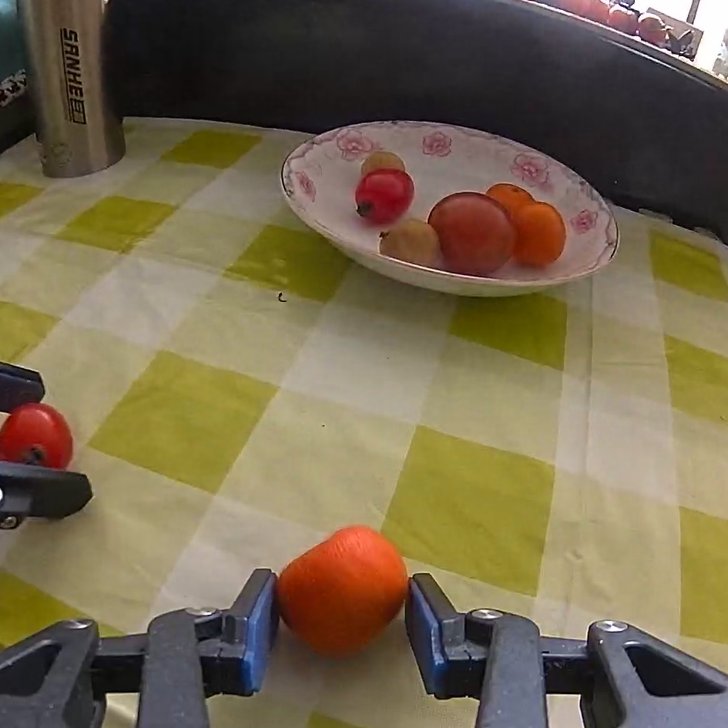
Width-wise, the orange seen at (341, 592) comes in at 1.3 inches.
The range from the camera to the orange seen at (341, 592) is 5.0 inches.
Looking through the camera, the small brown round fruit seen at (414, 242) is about 9.5 inches away.
